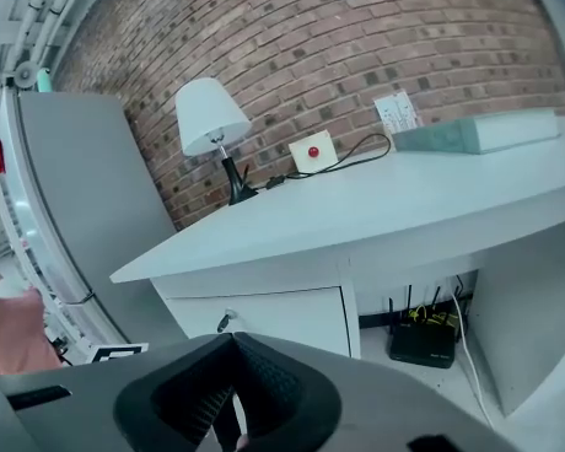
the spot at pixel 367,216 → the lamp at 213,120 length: 41.3cm
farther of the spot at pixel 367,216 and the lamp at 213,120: The lamp at 213,120
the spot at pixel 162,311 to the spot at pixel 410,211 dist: 77.2cm
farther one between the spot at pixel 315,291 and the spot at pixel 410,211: The spot at pixel 315,291
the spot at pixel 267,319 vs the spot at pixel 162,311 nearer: The spot at pixel 267,319
